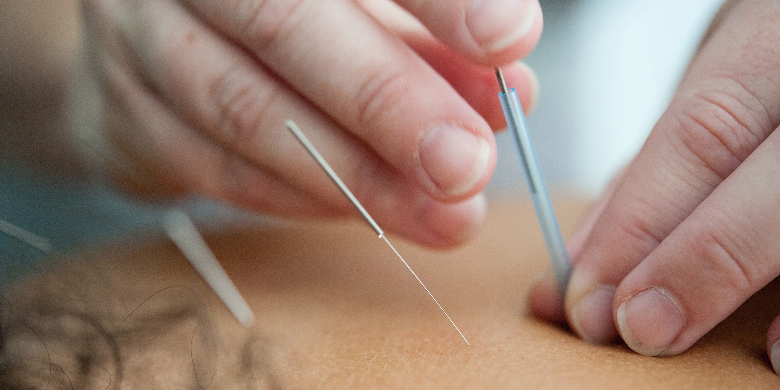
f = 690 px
| the acupuncture needle at column 536, row 183 camera distance | 135 millimetres |
| the acupuncture needle at column 536, row 183 measured width | 3 millimetres |
